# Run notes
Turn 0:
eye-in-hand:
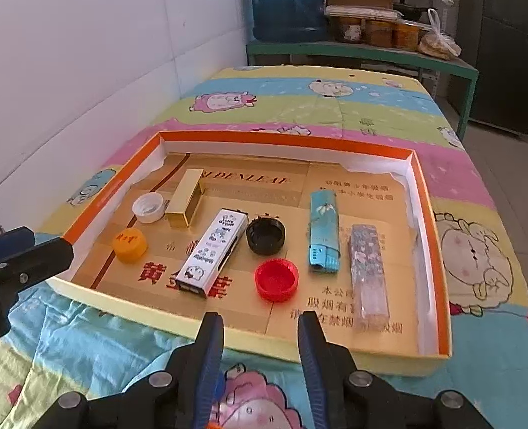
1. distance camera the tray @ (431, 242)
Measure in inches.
8.1in
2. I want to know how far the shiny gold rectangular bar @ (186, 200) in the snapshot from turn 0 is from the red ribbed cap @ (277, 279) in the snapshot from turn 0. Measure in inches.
4.3in
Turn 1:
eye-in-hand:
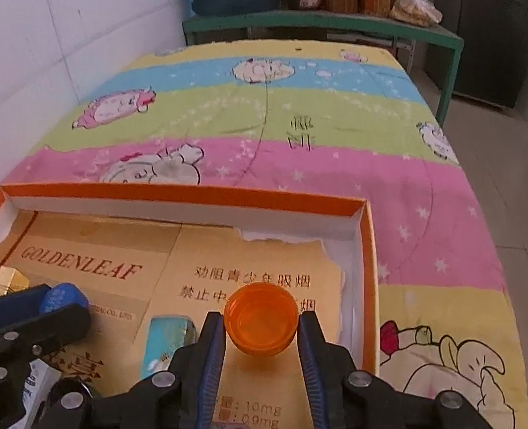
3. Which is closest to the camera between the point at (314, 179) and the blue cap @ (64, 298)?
the blue cap @ (64, 298)
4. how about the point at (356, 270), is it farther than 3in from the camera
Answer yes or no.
yes
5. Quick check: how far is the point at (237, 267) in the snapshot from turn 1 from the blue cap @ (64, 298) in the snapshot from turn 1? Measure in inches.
4.0in
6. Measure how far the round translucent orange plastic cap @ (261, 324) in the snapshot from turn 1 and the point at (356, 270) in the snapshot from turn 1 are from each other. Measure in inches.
2.4in
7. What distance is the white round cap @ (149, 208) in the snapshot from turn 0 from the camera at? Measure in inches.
10.7in
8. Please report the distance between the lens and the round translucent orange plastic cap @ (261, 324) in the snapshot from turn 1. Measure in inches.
4.7in
